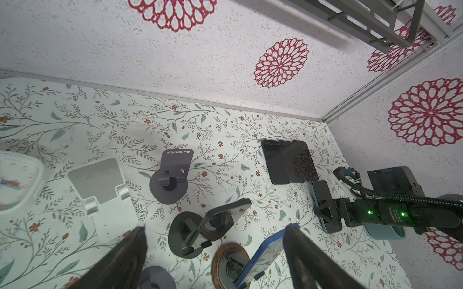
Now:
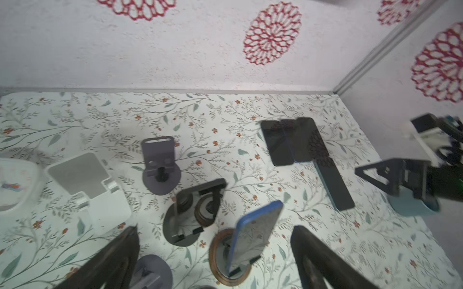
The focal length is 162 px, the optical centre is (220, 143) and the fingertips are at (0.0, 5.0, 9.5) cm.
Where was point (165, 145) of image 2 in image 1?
[184, 157]
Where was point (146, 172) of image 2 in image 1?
[159, 181]
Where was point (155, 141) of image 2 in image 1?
[176, 153]
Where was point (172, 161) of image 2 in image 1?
[185, 172]
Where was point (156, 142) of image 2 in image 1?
[176, 154]
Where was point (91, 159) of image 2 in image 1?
[112, 165]
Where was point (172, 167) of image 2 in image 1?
[183, 177]
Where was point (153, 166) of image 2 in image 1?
[167, 175]
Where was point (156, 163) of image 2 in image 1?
[170, 173]
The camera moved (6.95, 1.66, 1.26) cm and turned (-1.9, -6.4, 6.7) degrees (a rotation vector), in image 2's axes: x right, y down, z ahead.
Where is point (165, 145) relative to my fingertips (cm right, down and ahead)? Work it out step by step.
Match in image 1: (184, 157)
Lens distortion: small
With the camera's turn undone = (184, 157) rotated by (1.9, 6.4, -6.7) degrees = (204, 154)
Parallax in x = 204 − 165 = 39 px
Pixels from centre = 204 − 220 = -16 px
Depth = (focal length × move right − pixels from centre × move ahead) / parallax = (162 × 6.95 − (-16) × 1.26) / 39 = (1125.9 − (-20.16)) / 39 = 1146.06 / 39 = 29.4 cm
Right of the camera = (x − centre x) × depth / focal length = (165 − 220) × 29.4 / 162 = -10.0 cm
Down from the camera = (y − centre y) × depth / focal length = (145 − 143) × 29.4 / 162 = 0.4 cm
From the fingertips = (right, down, depth) − fingertips = (-10.0, 0.4, 29.4) − (0.0, 5.0, 9.5) = (-10.0, -4.6, 19.9) cm
Is that point where the fingertips would close? no
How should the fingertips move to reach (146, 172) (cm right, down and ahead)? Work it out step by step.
Match in image 1: (159, 181)
Lens distortion: small
With the camera's turn undone = (159, 181) rotated by (1.9, 6.4, -6.7) degrees = (184, 180)
Parallax in x = 184 − 146 = 38 px
Pixels from centre = 184 − 220 = -36 px
Depth = (focal length × move right − pixels from centre × move ahead) / parallax = (162 × 6.95 − (-36) × 1.26) / 38 = (1125.9 − (-45.36)) / 38 = 1171.26 / 38 = 30.8 cm
Right of the camera ≈ -14.0 cm
Down from the camera ≈ 5.2 cm
From the fingertips = (right, down, depth) − fingertips = (-14.0, 5.2, 30.8) − (0.0, 5.0, 9.5) = (-14.0, 0.2, 21.3) cm
Is that point where the fingertips would close? no
